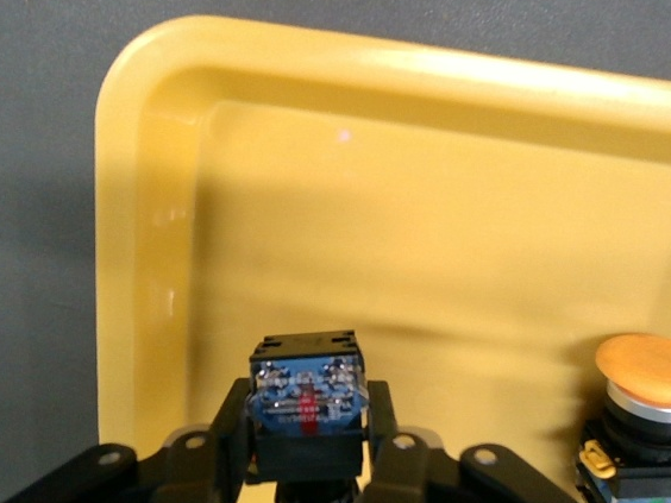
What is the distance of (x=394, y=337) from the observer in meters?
0.195

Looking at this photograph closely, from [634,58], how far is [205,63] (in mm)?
149

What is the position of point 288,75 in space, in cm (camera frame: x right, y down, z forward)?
(-1.5, -5.6, 14.6)

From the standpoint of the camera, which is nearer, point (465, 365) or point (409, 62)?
point (409, 62)

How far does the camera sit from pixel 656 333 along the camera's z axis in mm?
189

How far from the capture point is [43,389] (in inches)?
8.43

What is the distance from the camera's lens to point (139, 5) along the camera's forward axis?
0.546ft

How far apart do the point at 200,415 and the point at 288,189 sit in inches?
4.42

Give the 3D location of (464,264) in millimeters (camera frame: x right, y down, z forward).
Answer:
(52, 5, 185)

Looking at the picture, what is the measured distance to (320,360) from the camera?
135 millimetres

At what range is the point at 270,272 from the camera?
0.622 ft

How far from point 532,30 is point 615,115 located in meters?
0.045

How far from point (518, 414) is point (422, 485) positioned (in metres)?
0.124

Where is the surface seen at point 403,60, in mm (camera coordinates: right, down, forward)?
(21, -59, 140)

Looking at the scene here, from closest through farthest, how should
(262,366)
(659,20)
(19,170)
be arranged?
1. (262,366)
2. (659,20)
3. (19,170)

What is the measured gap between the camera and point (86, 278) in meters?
0.198

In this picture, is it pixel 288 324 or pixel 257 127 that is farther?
pixel 288 324

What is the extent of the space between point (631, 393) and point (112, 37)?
23.2cm

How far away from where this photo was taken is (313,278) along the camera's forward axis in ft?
0.621

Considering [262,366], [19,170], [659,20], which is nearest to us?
[262,366]

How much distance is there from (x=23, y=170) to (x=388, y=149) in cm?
14.8

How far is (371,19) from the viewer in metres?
0.164

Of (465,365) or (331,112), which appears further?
(465,365)
